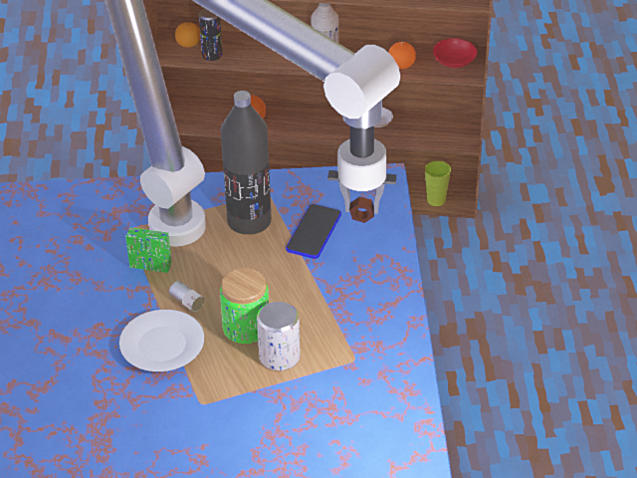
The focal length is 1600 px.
Question: What's the distance to the surface at 393,96 from the camera position?
Answer: 4.24 meters

Question: What's the distance from my viewpoint to the surface at 162,357?
Answer: 2.90 meters

Question: What's the spatial distance between the nut at 364,204 and the can at 278,336?
Answer: 0.28 meters

